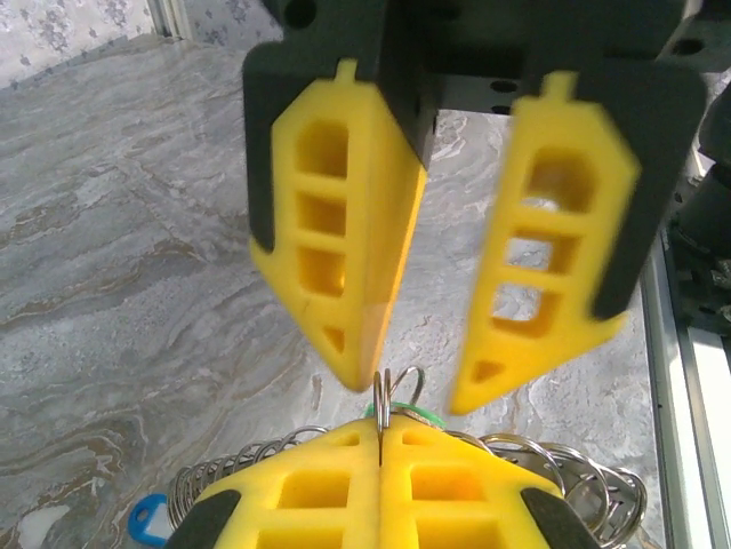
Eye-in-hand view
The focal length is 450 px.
Which has more distance from the camera: the spot at pixel 347,211 or the spot at pixel 305,349? spot at pixel 305,349
If I'm looking through this camera, how far away is the spot at pixel 0,301? In cm, please. 31.0
How far does the camera sit from the spot at pixel 705,343? In cm, please. 31.0
I want to know how far the spot at pixel 707,430 is from the camera. In cm, please. 26.4
How much distance separates the camera from the spot at pixel 130,84? In cm, please. 55.9
Guess how far the spot at pixel 323,228 is from the lens. In cm, please. 9.1
dist the spot at pixel 130,84 to the spot at pixel 705,343? In cm, please. 65.8
